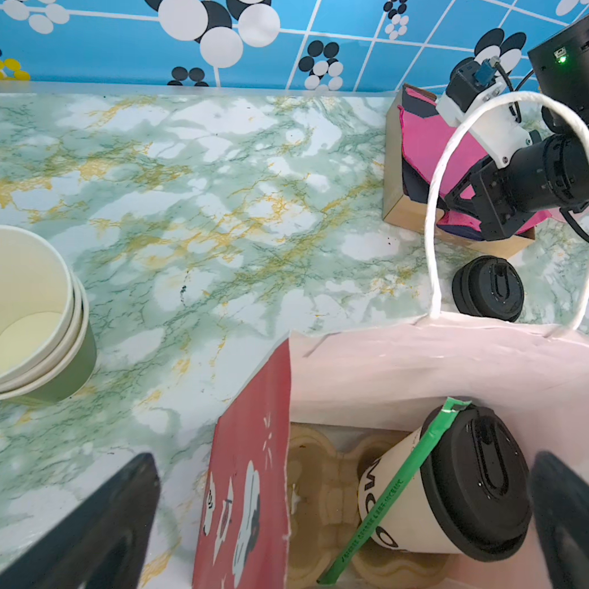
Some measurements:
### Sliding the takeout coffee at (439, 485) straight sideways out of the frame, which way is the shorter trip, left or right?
Right

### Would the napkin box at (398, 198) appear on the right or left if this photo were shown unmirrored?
Right

